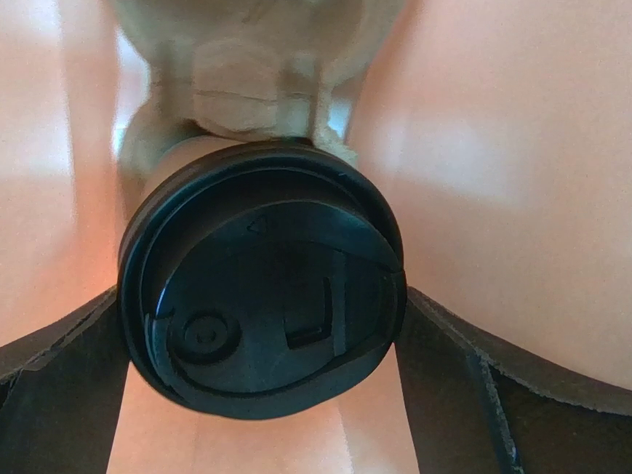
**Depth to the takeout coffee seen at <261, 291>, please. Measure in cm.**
12.4 cm

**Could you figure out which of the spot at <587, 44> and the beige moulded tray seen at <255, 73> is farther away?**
the spot at <587, 44>

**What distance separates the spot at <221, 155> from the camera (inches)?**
4.9 in

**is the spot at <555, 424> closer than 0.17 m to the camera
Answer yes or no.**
yes

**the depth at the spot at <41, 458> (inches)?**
3.2 in

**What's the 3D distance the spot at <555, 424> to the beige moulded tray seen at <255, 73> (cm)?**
12.4 cm

